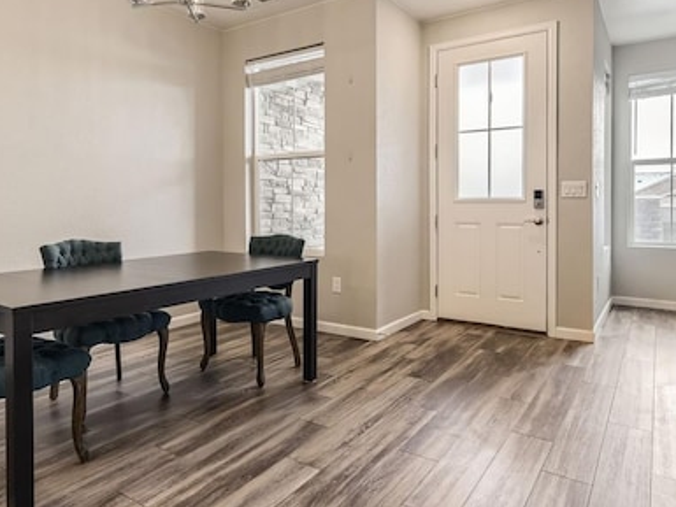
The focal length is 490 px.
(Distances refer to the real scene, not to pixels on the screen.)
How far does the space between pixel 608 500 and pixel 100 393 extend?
2486 mm

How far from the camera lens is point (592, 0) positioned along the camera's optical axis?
374cm

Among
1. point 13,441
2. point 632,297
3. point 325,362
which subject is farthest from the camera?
point 632,297

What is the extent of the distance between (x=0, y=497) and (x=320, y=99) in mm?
3521

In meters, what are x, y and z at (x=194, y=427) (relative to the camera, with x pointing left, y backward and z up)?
(0.71, -2.44, -0.84)

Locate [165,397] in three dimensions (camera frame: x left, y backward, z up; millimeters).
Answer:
(979, -2790, -802)

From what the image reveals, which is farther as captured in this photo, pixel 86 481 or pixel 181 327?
pixel 181 327

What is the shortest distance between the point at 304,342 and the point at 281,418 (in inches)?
23.4

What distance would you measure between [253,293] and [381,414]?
114 cm

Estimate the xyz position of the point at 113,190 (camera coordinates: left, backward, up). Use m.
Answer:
(1.75, -3.66, 0.49)

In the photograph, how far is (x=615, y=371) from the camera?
3.39 metres

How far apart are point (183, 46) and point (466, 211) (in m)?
2.90

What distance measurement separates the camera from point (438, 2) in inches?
158

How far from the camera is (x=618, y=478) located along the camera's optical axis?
2.13 metres

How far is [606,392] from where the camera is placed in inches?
120

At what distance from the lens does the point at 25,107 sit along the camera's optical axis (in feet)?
10.0

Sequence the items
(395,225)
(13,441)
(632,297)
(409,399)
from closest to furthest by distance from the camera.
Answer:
(13,441), (409,399), (395,225), (632,297)

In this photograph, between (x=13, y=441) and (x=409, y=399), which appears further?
(x=409, y=399)

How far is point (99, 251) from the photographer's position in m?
2.93

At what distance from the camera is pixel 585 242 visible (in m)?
3.96

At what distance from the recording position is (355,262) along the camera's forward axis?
4008mm

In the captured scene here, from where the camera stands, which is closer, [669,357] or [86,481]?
[86,481]

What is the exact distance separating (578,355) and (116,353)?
123 inches
